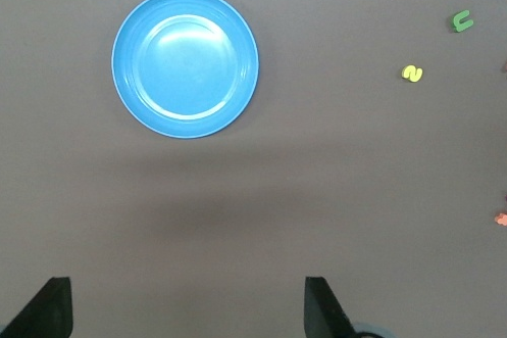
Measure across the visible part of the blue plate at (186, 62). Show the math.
Real span ≈ 19.7 cm
Edges: (111, 63), (258, 63)
Span in pixels = 258 − 111 = 147 px
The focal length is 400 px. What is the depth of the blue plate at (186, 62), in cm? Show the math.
Distance from the camera = focal length × real span ÷ span in pixels = 400 × 19.7 ÷ 147 = 53.6 cm
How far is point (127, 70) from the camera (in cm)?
54.1
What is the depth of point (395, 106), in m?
0.560
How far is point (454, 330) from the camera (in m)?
0.625
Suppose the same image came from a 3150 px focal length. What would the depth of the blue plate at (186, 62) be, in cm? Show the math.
Distance from the camera = focal length × real span ÷ span in pixels = 3150 × 19.7 ÷ 147 = 422.1 cm
